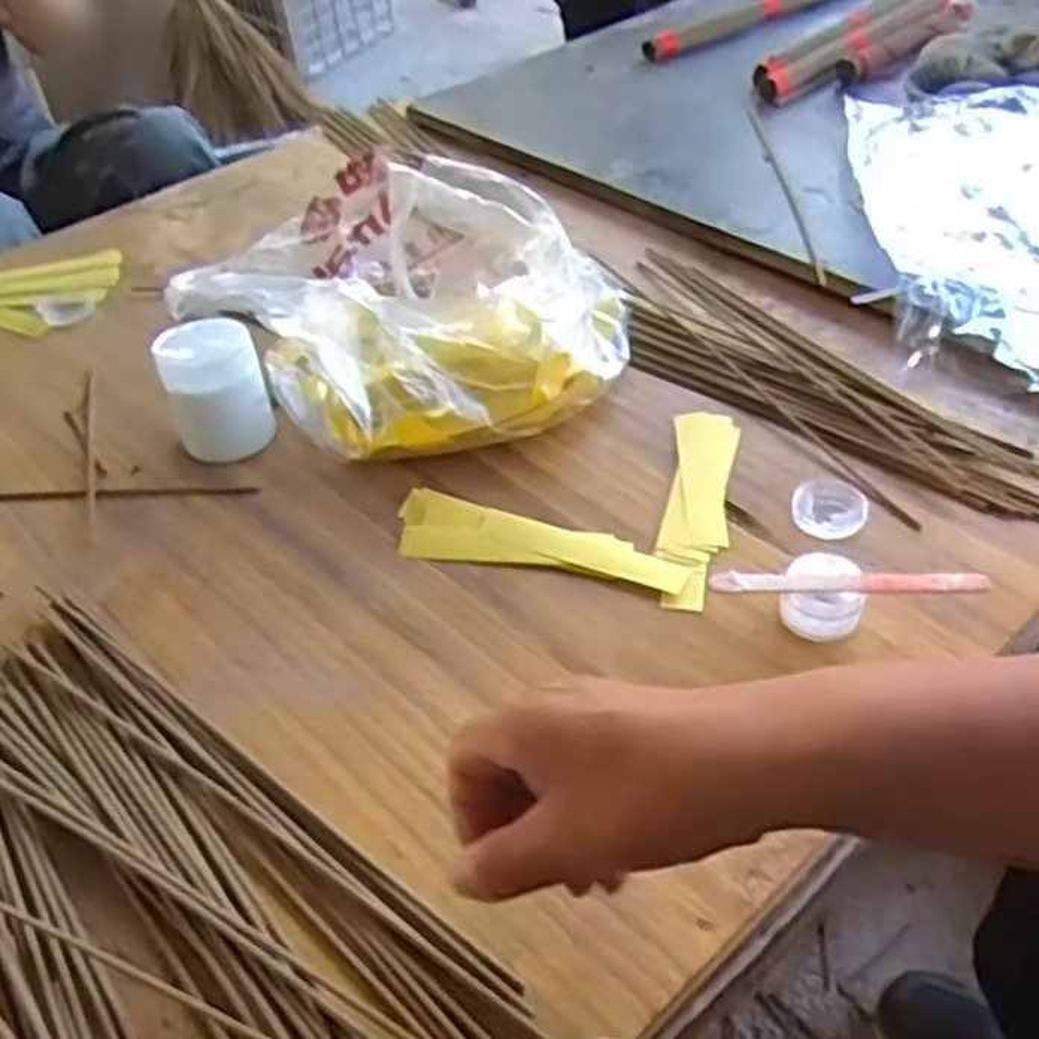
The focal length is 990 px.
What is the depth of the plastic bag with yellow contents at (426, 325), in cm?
62.1
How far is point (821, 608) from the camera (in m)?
0.450
